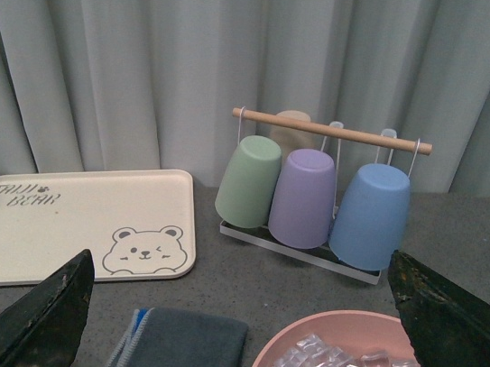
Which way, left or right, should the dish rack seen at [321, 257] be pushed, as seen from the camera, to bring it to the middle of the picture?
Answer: left
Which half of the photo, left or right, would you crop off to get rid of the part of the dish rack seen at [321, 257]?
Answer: right
